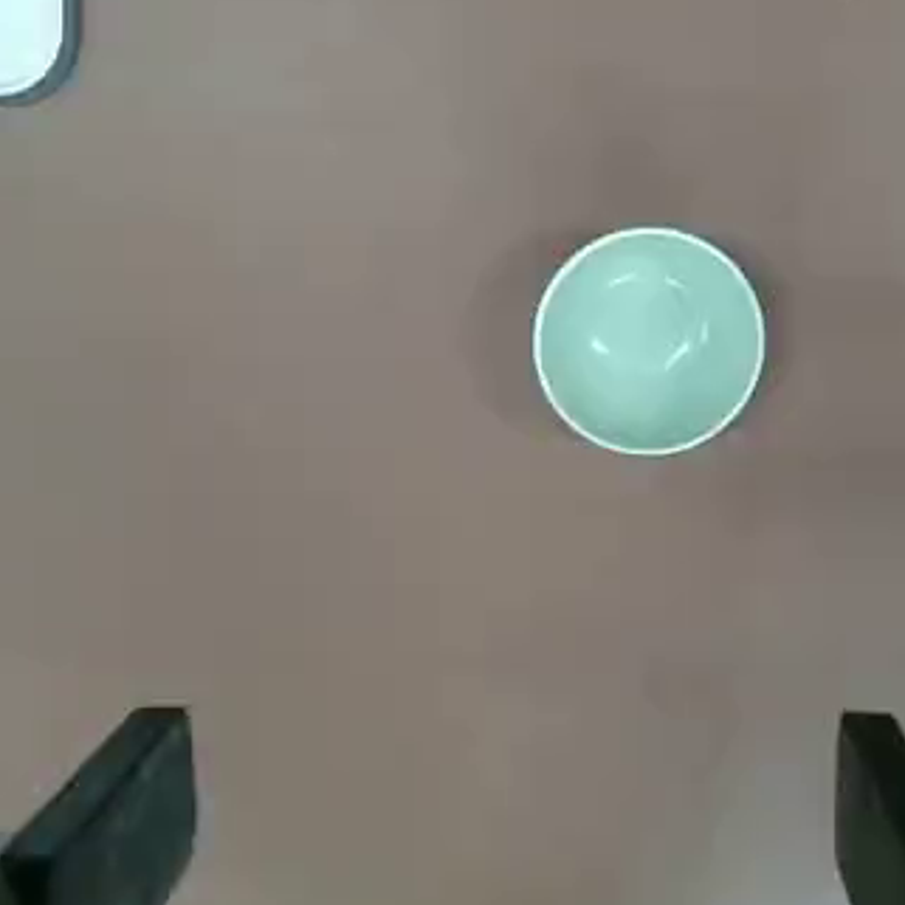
Judging by the image, how wide do you think the small green bowl at x=649, y=342 is? Answer in m.
Answer:
0.123
How far off is the small green bowl at x=649, y=342 from whoever took this picture? Answer in m.
Answer:
0.612
